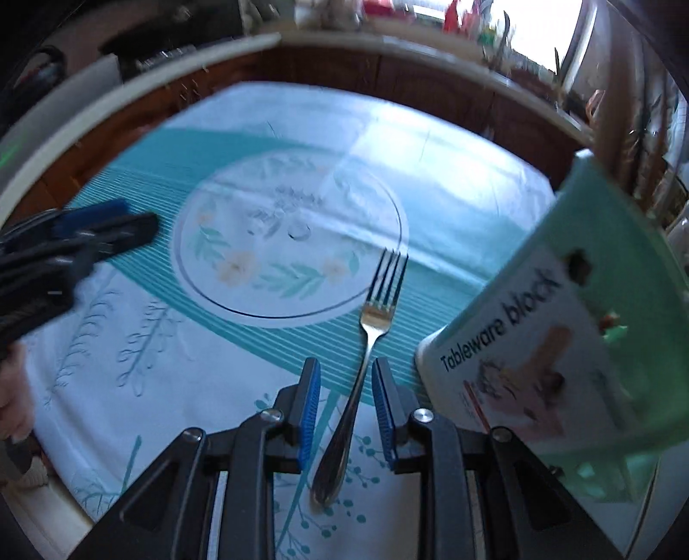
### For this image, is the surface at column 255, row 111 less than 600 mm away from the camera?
yes

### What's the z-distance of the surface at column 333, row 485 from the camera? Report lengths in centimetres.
11.6 cm

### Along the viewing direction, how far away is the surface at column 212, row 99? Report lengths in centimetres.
35.8 cm

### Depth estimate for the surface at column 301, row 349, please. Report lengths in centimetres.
15.7 cm

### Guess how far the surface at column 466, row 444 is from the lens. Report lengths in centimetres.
6.9 cm

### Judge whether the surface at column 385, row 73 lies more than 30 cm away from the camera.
yes

